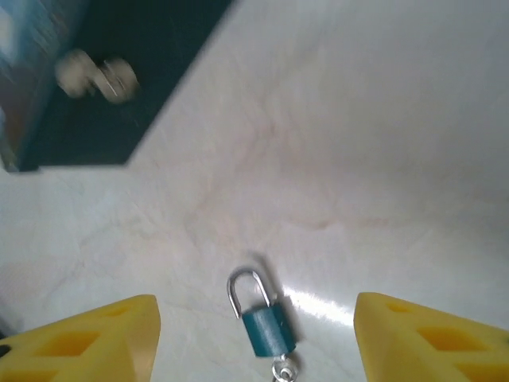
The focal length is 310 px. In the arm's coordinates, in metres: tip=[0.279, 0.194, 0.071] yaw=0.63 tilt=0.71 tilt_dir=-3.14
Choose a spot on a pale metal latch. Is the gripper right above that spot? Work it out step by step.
Pale metal latch: at (99, 76)
Spot straight below the gripper: (337, 257)
Error right in the picture: about -0.107 m
Error up in the picture: about 0.091 m
Picture right, in the arm's axes = (cos(yaw), sin(yaw)) = (cos(0.63), sin(0.63)) = (0.808, 0.589)
Picture up, in the arm's axes = (-sin(yaw), cos(yaw)) = (-0.589, 0.808)
Move = error right * picture right + error up * picture up = -0.107 * (0.808, 0.589) + 0.091 * (-0.589, 0.808) = (-0.140, 0.011) m
Goal = tip + move = (0.279, 0.194) + (-0.140, 0.011) = (0.139, 0.205) m
Distance to move = sqrt((-0.140)^2 + 0.011^2) = 0.140 m
Lined up (within 0.02 m)? 0.140 >= 0.02, so no
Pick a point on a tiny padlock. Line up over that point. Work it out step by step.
Tiny padlock: at (268, 331)
Spot straight below the gripper: (337, 257)
Error right in the picture: about -0.033 m
Error up in the picture: about -0.042 m
Picture right, in the arm's axes = (cos(yaw), sin(yaw)) = (cos(0.63), sin(0.63)) = (0.808, 0.589)
Picture up, in the arm's axes = (-sin(yaw), cos(yaw)) = (-0.589, 0.808)
Move = error right * picture right + error up * picture up = -0.033 * (0.808, 0.589) + (-0.042) * (-0.589, 0.808) = (-0.002, -0.053) m
Goal = tip + move = (0.279, 0.194) + (-0.002, -0.053) = (0.277, 0.141) m
Distance to move = sqrt((-0.002)^2 + (-0.053)^2) = 0.053 m
Lined up before moving (within 0.02 m)? 0.053 >= 0.02, so no
